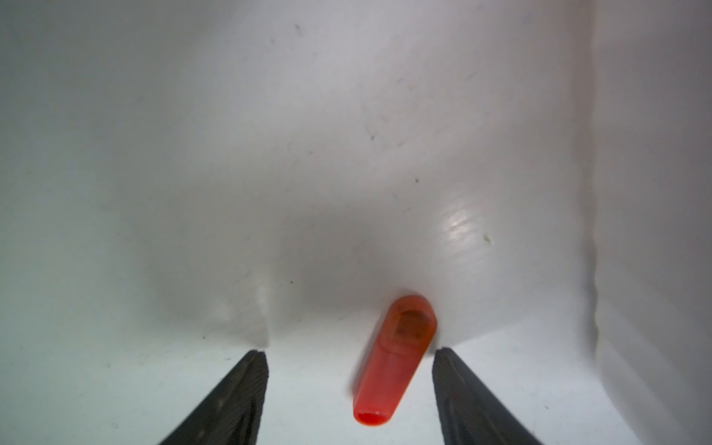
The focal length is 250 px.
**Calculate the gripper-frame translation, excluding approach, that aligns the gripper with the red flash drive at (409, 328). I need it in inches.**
0.8 inches to the right; 0.6 inches up

